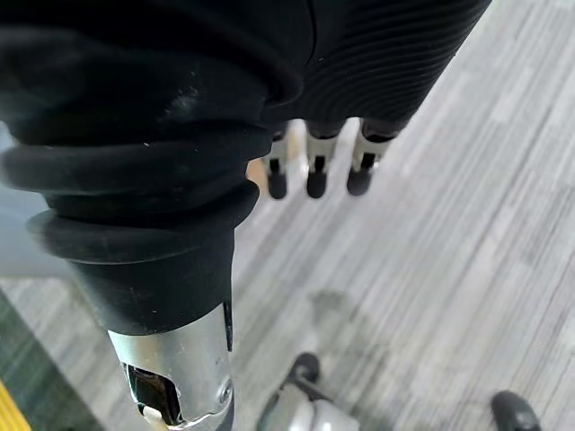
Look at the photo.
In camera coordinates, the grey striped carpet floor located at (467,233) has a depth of 56 cm.
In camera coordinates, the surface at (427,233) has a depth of 57 cm.
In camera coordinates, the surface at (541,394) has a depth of 47 cm.
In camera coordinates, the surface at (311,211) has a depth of 63 cm.
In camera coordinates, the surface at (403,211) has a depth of 59 cm.
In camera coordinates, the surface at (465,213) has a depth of 57 cm.
